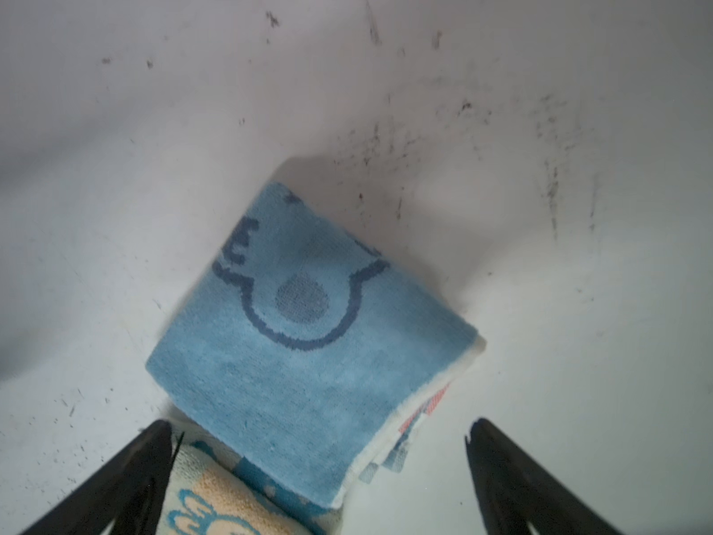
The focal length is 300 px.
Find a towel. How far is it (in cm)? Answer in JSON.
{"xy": [309, 346], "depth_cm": 15.8}
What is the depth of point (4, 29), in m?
0.188
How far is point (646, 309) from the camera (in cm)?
15.4
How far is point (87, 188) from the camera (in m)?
0.193
